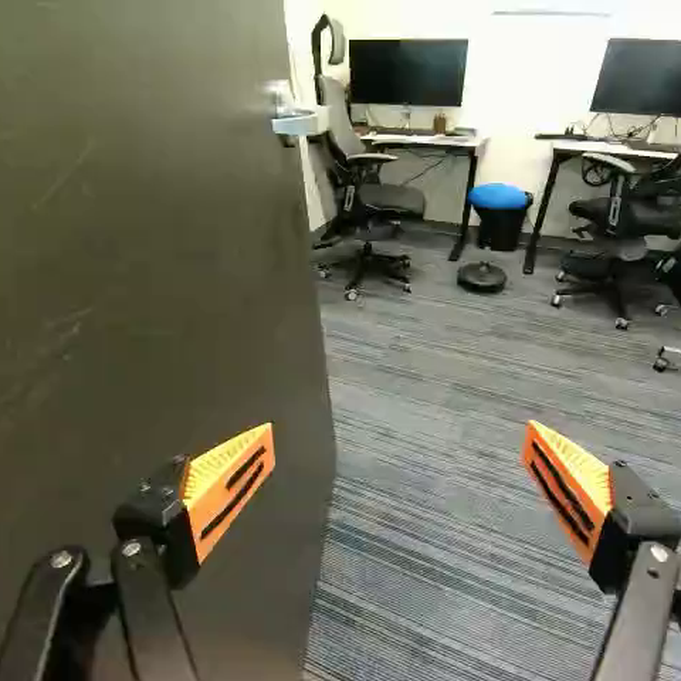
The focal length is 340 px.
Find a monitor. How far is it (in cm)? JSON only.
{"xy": [392, 71], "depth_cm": 223.9}
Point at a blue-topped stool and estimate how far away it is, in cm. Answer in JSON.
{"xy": [501, 205], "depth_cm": 175.5}
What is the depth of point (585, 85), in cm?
208.2
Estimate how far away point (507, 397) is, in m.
1.412
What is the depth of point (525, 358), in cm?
162.5
